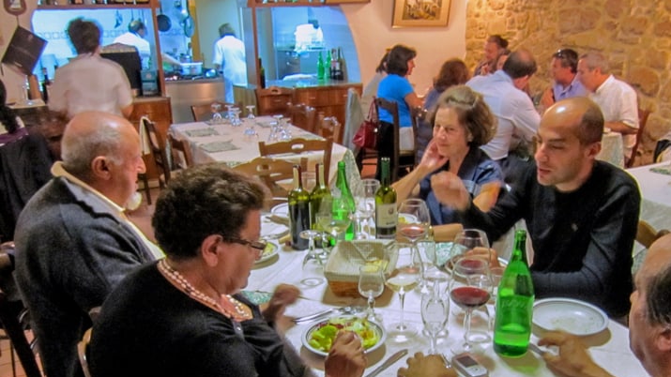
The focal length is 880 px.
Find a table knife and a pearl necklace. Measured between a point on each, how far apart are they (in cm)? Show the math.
Table knife: pixel (381, 368), depth ≈ 195.8 cm
Pearl necklace: pixel (202, 296), depth ≈ 179.8 cm
Gap in the image plane ≈ 40.4 cm
Depth gap = 195.8 − 179.8 = 16.0 cm
Total distance = √(gap in the image plane² + depth gap²) = √(40.4² + 16.0²) = 43.5 cm
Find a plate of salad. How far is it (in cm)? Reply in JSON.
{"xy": [337, 324], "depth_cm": 209.9}
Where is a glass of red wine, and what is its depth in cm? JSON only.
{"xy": [470, 295], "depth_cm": 206.2}
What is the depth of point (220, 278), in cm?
186.0
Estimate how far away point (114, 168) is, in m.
2.406
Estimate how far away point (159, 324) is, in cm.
172.6
